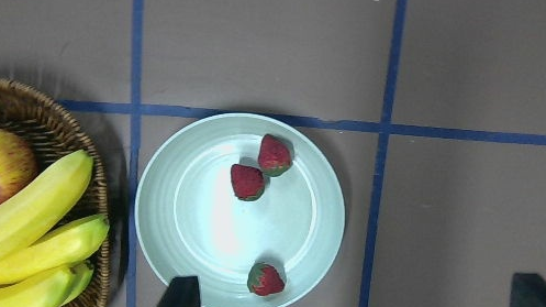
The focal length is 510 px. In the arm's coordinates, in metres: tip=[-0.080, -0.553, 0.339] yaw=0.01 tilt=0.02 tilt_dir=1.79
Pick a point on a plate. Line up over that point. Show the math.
Plate: pixel (207, 233)
Spot straight below the gripper: (338, 136)
Error right in the picture ≈ -0.130 m
Error up in the picture ≈ -0.093 m
Picture right, in the arm's axes = (cos(yaw), sin(yaw)) = (cos(0.01), sin(0.01)) = (1.000, 0.010)
Picture up, in the arm's axes = (-sin(yaw), cos(yaw)) = (-0.010, 1.000)
Move = error right · picture right + error up · picture up = -0.130 · (1.000, 0.010) + (-0.093) · (-0.010, 1.000) = (-0.129, -0.094) m
New position = tip + move = (-0.080, -0.553) + (-0.129, -0.094) = (-0.209, -0.647) m
Length of the move = √((-0.129)² + (-0.094)²) = 0.160 m
Lined up already (within 0.02 m)? 0.160 ≥ 0.02, so no
